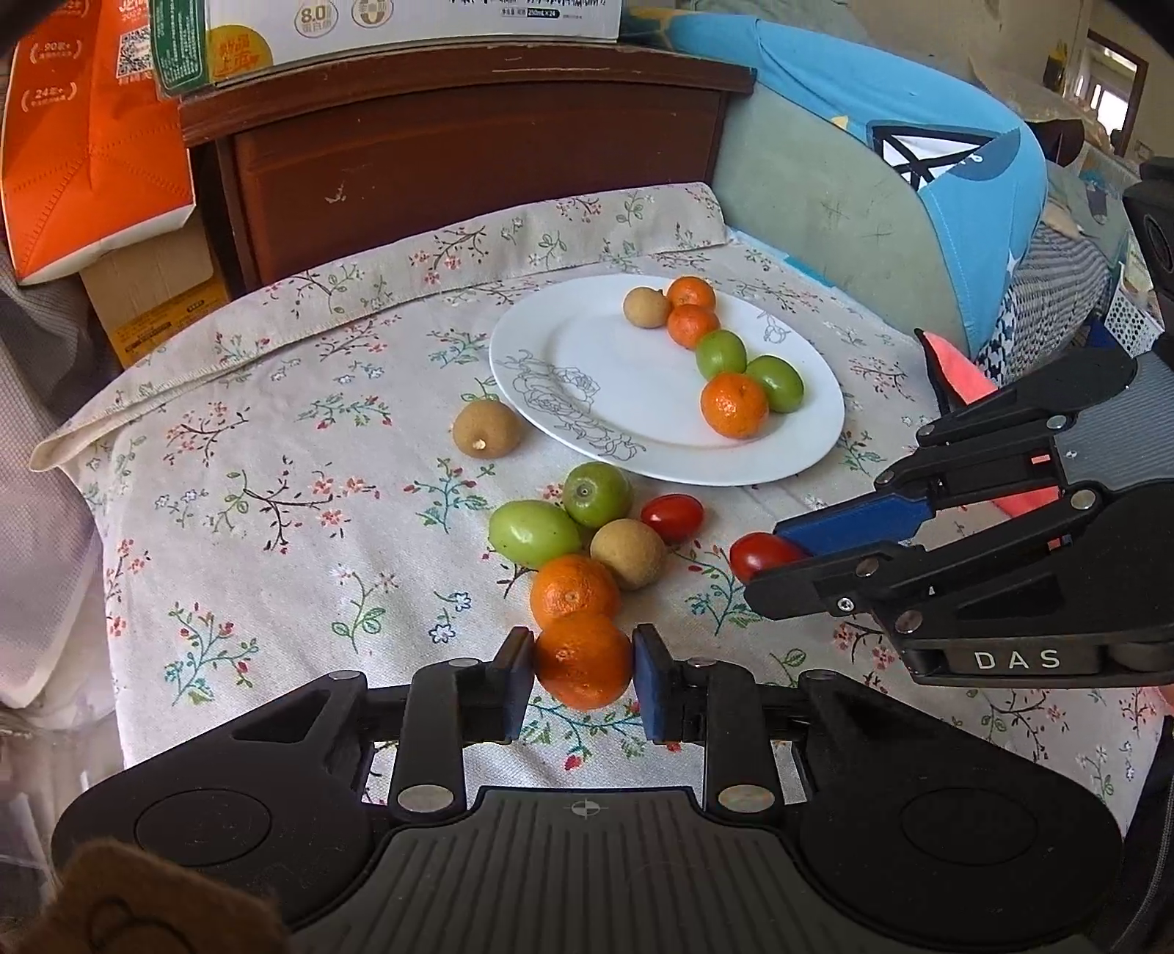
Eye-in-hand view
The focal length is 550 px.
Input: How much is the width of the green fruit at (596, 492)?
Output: 1.1 in
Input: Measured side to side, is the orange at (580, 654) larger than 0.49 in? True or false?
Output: True
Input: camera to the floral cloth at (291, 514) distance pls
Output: 8.9 in
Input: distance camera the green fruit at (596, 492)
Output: 8.4 in
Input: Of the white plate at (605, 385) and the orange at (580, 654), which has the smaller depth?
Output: The orange
